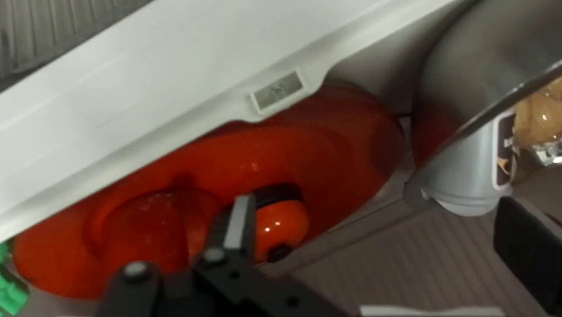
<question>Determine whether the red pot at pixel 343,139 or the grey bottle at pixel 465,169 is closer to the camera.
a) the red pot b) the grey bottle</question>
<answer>b)</answer>
